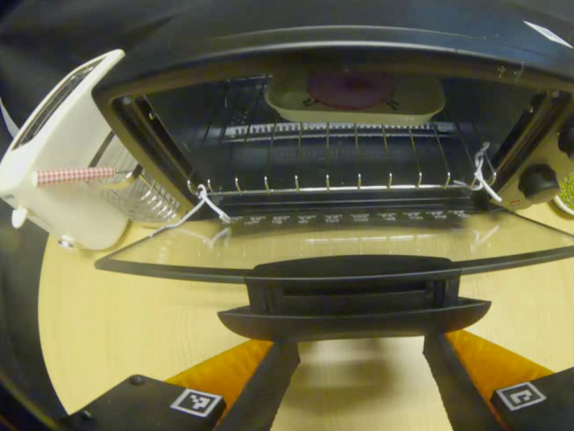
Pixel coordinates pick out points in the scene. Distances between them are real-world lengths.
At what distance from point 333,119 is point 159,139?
0.141 m

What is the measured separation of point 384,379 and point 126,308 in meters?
0.263

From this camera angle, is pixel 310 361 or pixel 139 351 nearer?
pixel 310 361

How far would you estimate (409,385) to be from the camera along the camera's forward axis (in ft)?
0.561

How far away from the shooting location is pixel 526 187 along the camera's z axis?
14.6 cm

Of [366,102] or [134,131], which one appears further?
[366,102]

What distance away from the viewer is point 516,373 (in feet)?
0.210

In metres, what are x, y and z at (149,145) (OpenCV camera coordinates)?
(-0.098, -0.052, 0.175)

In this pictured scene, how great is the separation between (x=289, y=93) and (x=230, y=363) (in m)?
0.249

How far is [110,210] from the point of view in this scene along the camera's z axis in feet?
1.003

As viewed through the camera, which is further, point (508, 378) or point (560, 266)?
point (560, 266)

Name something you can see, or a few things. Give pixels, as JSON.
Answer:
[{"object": "rack", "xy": [340, 169]}, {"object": "door handle", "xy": [353, 306]}]

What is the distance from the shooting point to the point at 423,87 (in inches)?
8.46

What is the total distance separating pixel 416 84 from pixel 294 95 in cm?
11.7

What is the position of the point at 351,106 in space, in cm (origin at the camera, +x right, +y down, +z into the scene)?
(5.3, -10.9, 22.6)

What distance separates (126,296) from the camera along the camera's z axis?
265 millimetres

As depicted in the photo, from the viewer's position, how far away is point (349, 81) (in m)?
0.244

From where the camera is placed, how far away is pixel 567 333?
0.144m
